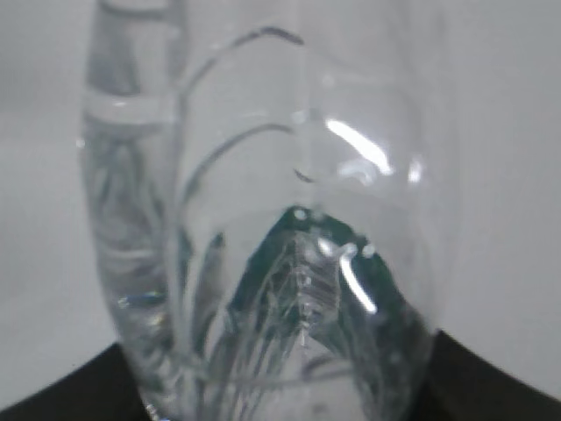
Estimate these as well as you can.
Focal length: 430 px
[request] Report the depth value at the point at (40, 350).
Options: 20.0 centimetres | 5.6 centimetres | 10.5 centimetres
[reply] 20.0 centimetres
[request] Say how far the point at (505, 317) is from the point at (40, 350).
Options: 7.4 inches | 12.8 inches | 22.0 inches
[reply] 12.8 inches
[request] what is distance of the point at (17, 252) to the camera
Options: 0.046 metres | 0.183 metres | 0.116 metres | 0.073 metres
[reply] 0.183 metres
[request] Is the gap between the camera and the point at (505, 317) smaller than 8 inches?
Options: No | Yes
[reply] No
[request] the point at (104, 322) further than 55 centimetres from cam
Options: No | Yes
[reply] No
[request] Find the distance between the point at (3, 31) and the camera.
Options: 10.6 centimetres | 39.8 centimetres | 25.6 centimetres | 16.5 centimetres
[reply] 16.5 centimetres
